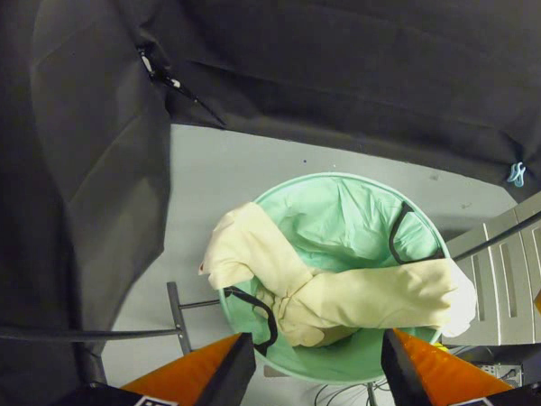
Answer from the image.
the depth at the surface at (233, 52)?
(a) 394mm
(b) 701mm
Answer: (b) 701mm
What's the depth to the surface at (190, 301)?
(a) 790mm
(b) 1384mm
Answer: (a) 790mm
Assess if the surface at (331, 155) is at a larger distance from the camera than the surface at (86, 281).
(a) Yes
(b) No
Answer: (a) Yes
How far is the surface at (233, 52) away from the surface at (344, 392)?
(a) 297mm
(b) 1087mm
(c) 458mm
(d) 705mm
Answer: (b) 1087mm
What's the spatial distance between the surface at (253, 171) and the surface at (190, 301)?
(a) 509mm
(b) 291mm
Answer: (a) 509mm
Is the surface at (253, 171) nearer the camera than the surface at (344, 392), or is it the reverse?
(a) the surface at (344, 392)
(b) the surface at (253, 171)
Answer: (a) the surface at (344, 392)
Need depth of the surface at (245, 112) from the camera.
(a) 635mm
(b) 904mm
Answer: (b) 904mm
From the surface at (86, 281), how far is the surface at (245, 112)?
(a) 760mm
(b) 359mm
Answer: (a) 760mm
